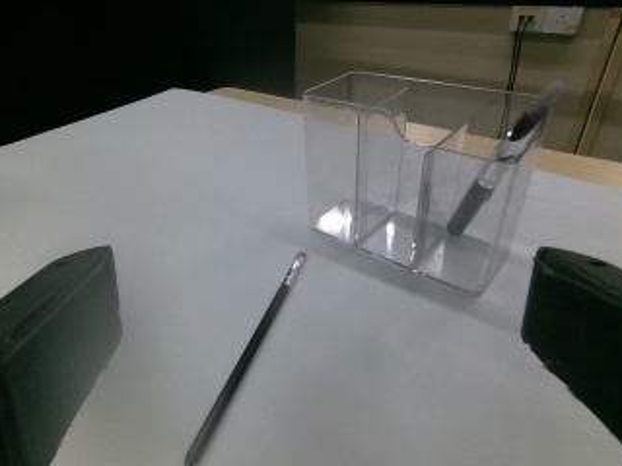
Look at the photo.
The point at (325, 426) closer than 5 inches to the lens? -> No.
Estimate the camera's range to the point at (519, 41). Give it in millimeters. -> 1287
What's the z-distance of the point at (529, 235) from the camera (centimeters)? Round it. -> 30
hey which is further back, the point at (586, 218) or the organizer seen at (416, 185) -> point at (586, 218)
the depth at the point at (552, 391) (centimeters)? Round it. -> 20
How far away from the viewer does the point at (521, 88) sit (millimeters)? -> 1351
